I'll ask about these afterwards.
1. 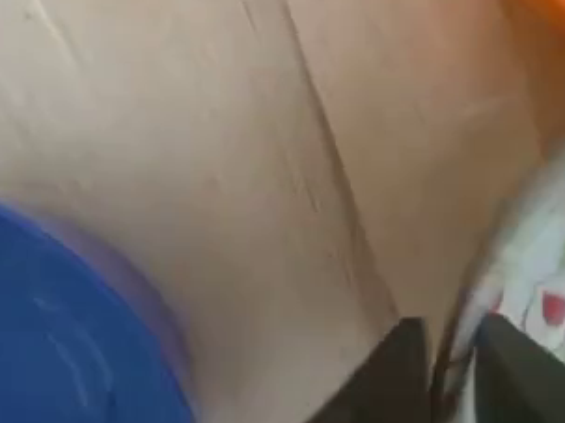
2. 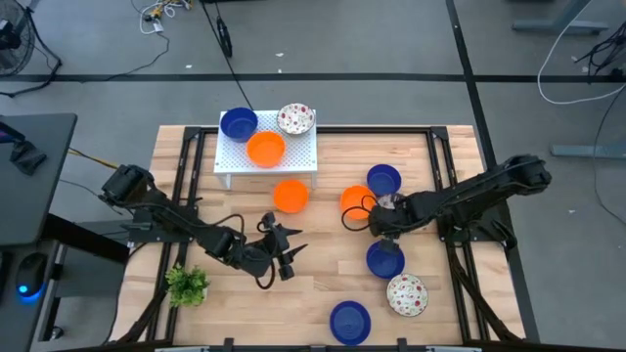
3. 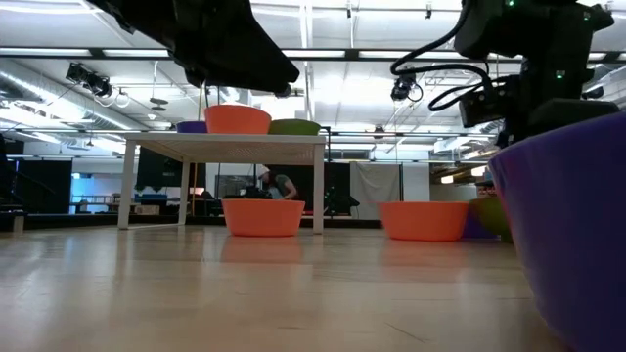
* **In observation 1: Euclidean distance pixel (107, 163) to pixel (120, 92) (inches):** 0.6
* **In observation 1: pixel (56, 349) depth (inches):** 6.0
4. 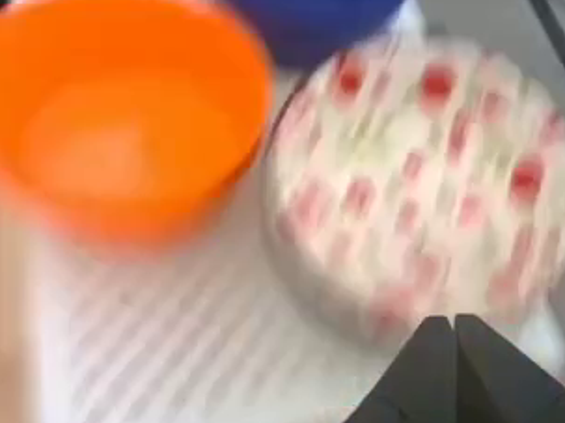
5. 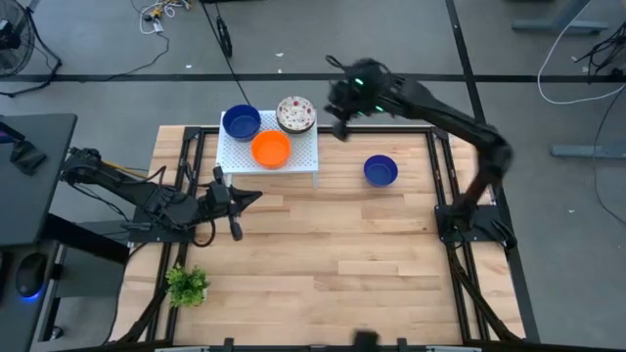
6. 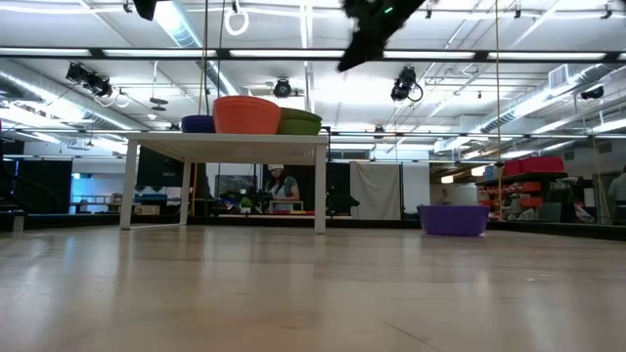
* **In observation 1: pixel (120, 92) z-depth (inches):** 5.8
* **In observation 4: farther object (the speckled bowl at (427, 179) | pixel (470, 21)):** pixel (470, 21)
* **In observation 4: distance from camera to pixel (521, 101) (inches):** 9.0
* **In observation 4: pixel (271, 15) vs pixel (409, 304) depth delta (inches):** 4.0
